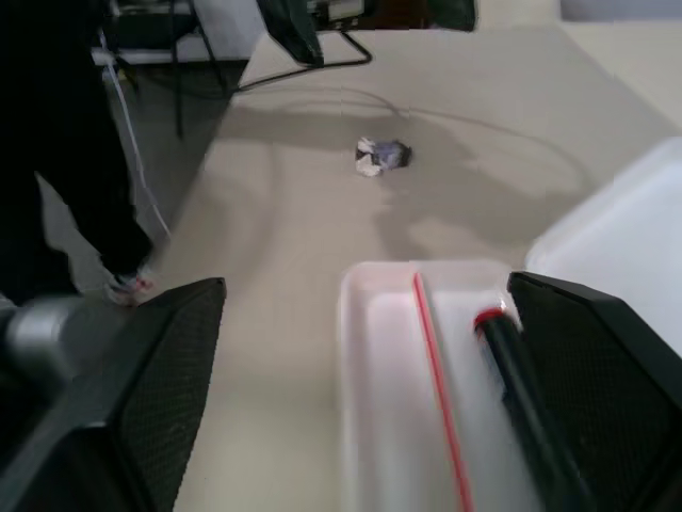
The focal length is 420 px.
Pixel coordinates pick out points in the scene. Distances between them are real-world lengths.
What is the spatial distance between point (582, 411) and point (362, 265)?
0.149 m

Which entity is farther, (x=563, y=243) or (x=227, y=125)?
(x=227, y=125)

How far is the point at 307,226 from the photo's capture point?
0.266 meters

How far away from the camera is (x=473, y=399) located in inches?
7.00

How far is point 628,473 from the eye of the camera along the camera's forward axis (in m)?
0.062

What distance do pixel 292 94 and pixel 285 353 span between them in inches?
11.32

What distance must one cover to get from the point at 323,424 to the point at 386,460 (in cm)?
2.9

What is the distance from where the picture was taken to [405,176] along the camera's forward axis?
30.3 centimetres

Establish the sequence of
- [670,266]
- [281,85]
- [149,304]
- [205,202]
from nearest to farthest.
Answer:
[149,304]
[670,266]
[205,202]
[281,85]

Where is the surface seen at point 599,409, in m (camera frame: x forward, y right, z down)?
(0.068, 0.044, 0.025)

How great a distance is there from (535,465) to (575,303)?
0.107m

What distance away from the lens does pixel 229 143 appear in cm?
34.0

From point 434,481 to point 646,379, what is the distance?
0.383 ft

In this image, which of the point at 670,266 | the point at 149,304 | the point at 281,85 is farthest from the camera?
the point at 281,85

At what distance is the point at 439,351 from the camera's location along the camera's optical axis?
0.640 feet

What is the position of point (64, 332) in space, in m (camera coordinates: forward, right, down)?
(0.329, -0.215, 0.060)

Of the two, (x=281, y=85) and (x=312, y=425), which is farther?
(x=281, y=85)

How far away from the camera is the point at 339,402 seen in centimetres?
17.8

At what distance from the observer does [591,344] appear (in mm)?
71

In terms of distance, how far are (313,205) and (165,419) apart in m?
0.224

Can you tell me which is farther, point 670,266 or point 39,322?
point 39,322

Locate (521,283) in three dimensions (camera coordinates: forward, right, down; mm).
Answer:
(98, 44, 6)

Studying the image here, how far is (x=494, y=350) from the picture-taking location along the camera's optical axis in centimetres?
18.3
